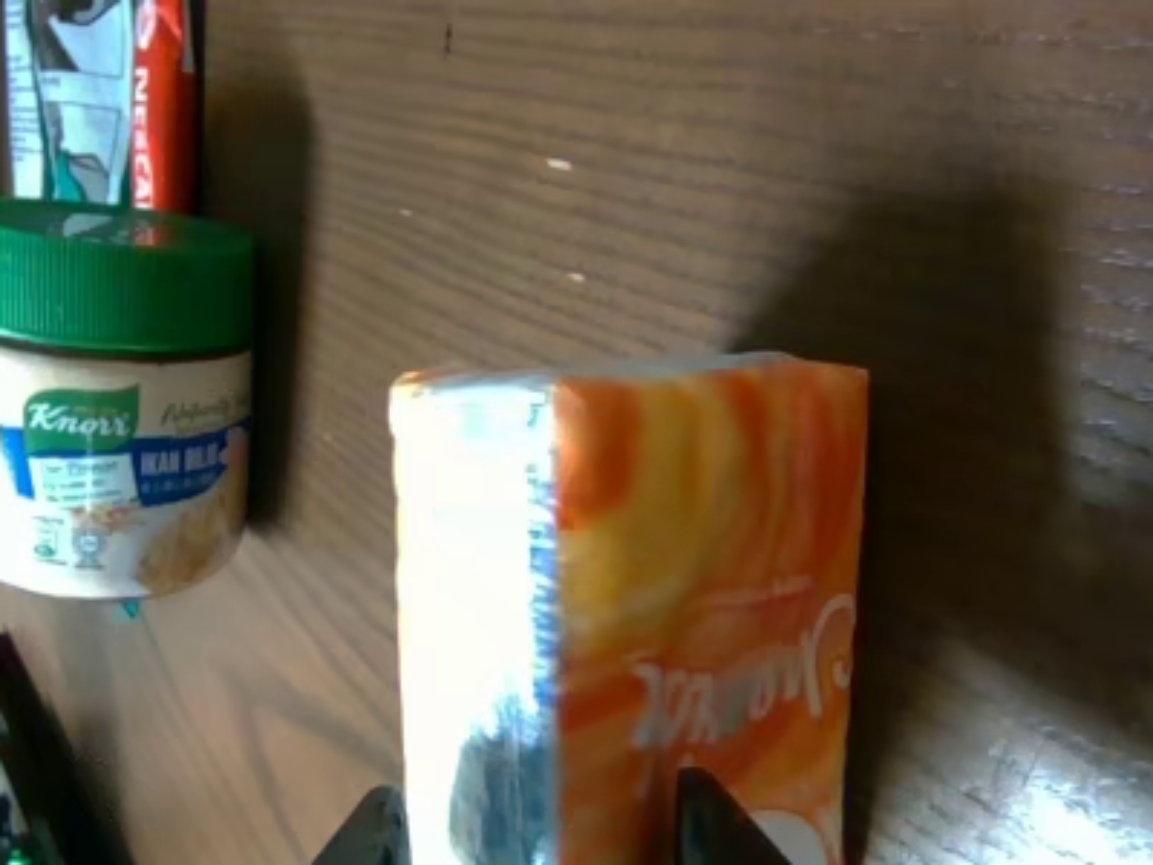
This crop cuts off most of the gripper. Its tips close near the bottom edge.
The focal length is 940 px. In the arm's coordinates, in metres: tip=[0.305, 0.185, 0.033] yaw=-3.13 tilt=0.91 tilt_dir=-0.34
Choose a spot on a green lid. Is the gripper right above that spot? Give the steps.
Green lid: pixel (76, 275)
Going straight down, the gripper lands at: (517, 857)
Offset right in the picture ≈ -0.139 m
Offset up in the picture ≈ 0.068 m
Picture right, in the arm's axes = (cos(yaw), sin(yaw)) = (cos(-3.13), sin(-3.13)) = (-1.000, -0.012)
Picture up, in the arm's axes = (-sin(yaw), cos(yaw)) = (0.012, -1.000)
Move = offset right * picture right + offset up * picture up = -0.139 * (-1.000, -0.012) + 0.068 * (0.012, -1.000) = (0.140, -0.066) m
Target = tip + move = (0.305, 0.185) + (0.140, -0.066) = (0.445, 0.119) m
Length of the move = sqrt(0.140^2 + (-0.066)^2) = 0.155 m
Lined up (within 0.02 m)? 0.155 >= 0.02, so no
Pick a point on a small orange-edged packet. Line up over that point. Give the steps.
Small orange-edged packet: pixel (632, 491)
Going straight down, the gripper lands at: (517, 857)
Offset right in the picture ≈ 0.010 m
Offset up in the picture ≈ 0.038 m
Picture right, in the arm's axes = (cos(yaw), sin(yaw)) = (cos(-3.13), sin(-3.13)) = (-1.000, -0.012)
Picture up, in the arm's axes = (-sin(yaw), cos(yaw)) = (0.012, -1.000)
Move = offset right * picture right + offset up * picture up = 0.010 * (-1.000, -0.012) + 0.038 * (0.012, -1.000) = (-0.010, -0.038) m
Target = tip + move = (0.305, 0.185) + (-0.010, -0.038) = (0.295, 0.147) m
Length of the move = sqrt((-0.010)^2 + (-0.038)^2) = 0.039 m
Already lined up (within 0.02 m)? 0.039 >= 0.02, so no
